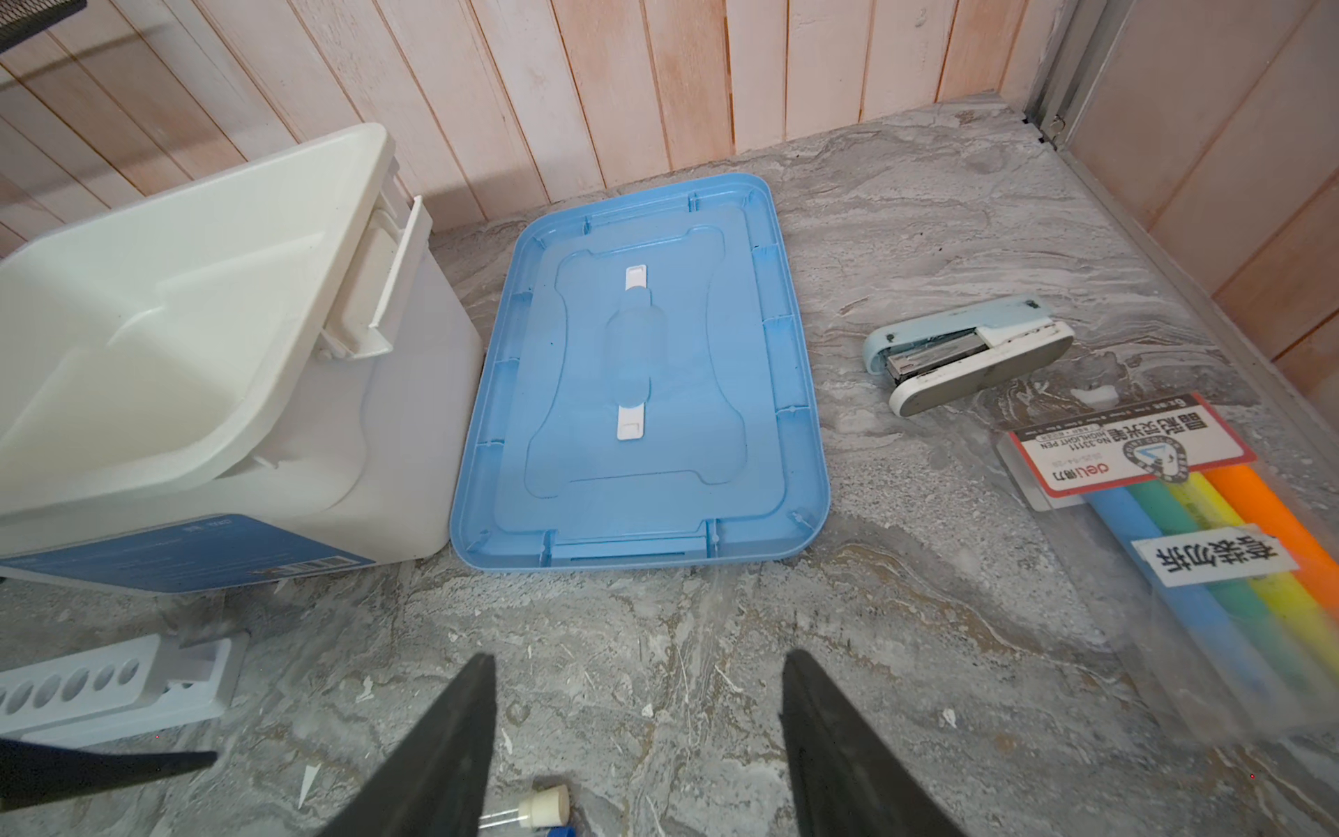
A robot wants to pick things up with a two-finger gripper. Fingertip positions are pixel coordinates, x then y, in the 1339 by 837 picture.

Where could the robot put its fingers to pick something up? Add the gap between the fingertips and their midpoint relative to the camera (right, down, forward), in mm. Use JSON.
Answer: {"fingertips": [[941, 307], [1015, 412]], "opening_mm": 83, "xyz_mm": [214, -32, 293]}

